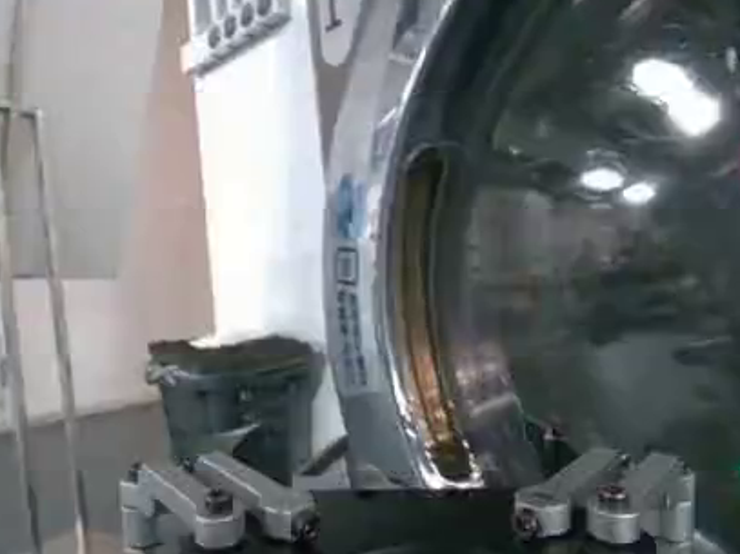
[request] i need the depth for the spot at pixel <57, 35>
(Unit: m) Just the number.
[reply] 1.29
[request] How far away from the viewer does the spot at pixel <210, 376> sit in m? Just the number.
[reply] 1.47
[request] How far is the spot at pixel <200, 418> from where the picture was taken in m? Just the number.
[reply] 1.50
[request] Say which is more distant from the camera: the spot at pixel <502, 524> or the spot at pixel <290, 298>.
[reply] spot at pixel <290, 298>
